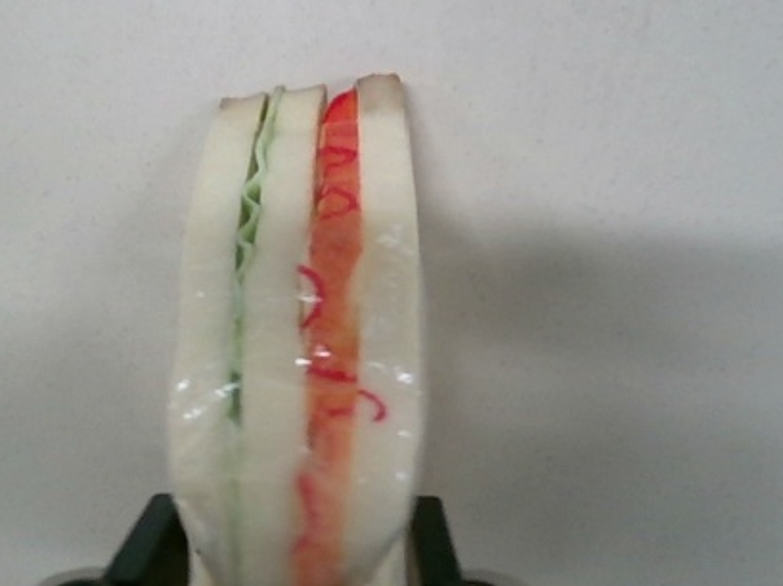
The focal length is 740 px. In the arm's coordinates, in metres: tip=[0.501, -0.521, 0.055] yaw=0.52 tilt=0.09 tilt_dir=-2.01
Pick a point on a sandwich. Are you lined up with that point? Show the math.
Sandwich: at (313, 378)
Where the gripper would land: (300, 529)
Offset right in the image ≈ 0.006 m
Offset up in the image ≈ 0.040 m
Image right, in the arm's axes = (cos(yaw), sin(yaw)) = (cos(0.52), sin(0.52)) = (0.868, 0.497)
Image up, in the arm's axes = (-sin(yaw), cos(yaw)) = (-0.497, 0.868)
Move = offset right × image right + offset up × image up = 0.006 × (0.868, 0.497) + 0.040 × (-0.497, 0.868) = (-0.015, 0.038) m
New position = tip + move = (0.501, -0.521) + (-0.015, 0.038) = (0.486, -0.483) m
Distance to move = √((-0.015)² + 0.038²) = 0.041 m
Lined up (within 0.02 m)? 0.041 ≥ 0.02, so no
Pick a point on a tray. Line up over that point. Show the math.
Tray: at (693, 205)
Where the gripper would land: (300, 529)
Offset right in the image ≈ 0.096 m
Offset up in the image ≈ 0.066 m
Image right, in the arm's axes = (cos(yaw), sin(yaw)) = (cos(0.52), sin(0.52)) = (0.868, 0.497)
Image up, in the arm's axes = (-sin(yaw), cos(yaw)) = (-0.497, 0.868)
Move = offset right × image right + offset up × image up = 0.096 × (0.868, 0.497) + 0.066 × (-0.497, 0.868) = (0.051, 0.105) m
New position = tip + move = (0.501, -0.521) + (0.051, 0.105) = (0.552, -0.416) m
Distance to move = √(0.051² + 0.105²) = 0.117 m
Lined up to begin with (within 0.02 m)? 0.117 ≥ 0.02, so no
